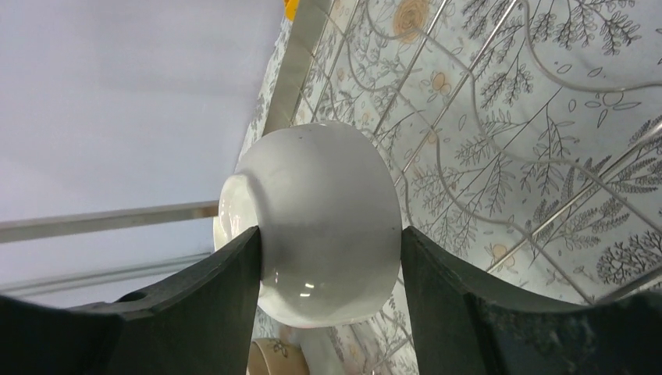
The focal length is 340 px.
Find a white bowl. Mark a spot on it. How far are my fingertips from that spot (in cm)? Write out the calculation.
Where the fingertips would meet: pixel (332, 233), depth ≈ 14.9 cm
White bowl: pixel (309, 189), depth ≈ 13.5 cm
Ahead = object depth - fingertip depth = 13.5 - 14.9 = -1.4 cm
Right of the fingertips ≈ -0.9 cm
Down from the fingertips ≈ -1.9 cm
Total distance = sqrt(ahead^2 + right^2 + down^2) = sqrt((-1.4)^2 + (-0.9)^2 + (-1.9)^2) = 2.5 cm
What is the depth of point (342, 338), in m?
0.396
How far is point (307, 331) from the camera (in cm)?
47.5
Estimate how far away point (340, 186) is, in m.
0.137
